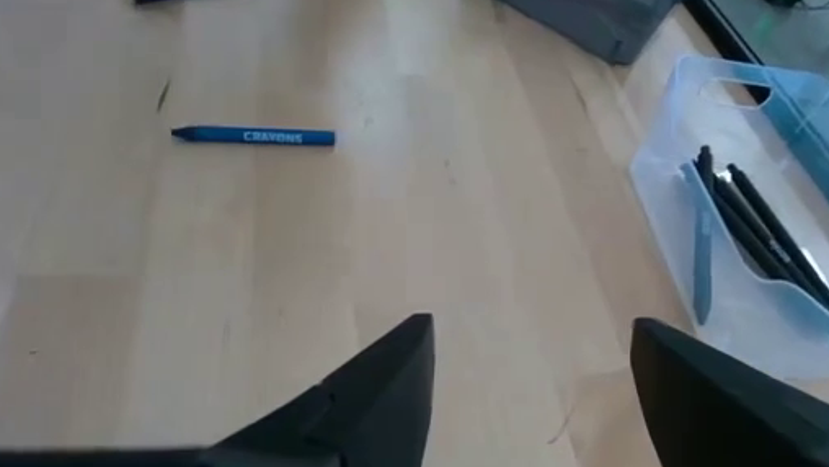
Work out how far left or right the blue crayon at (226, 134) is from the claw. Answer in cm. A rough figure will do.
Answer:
About 16cm left, I think.
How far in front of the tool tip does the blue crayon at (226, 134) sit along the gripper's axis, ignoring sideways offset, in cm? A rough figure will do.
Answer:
Still 21cm.
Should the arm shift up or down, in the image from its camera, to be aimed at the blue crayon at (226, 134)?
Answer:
Up, in the camera frame.
